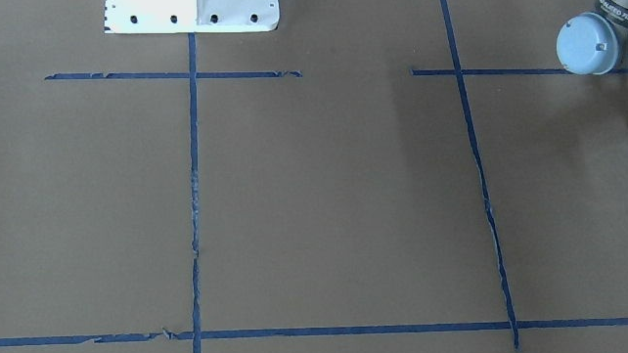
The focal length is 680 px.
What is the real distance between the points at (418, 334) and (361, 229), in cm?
15.9
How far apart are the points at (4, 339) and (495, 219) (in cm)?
65.6
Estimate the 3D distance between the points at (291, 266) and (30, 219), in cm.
34.6
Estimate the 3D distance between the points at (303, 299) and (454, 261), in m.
0.21
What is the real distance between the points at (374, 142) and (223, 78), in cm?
23.9
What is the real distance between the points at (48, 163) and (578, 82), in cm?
78.7
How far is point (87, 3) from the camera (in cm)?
104.1
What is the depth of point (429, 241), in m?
0.91
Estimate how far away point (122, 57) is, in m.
1.00
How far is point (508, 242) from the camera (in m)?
0.91
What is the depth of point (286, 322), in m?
0.85
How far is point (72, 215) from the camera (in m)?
0.89
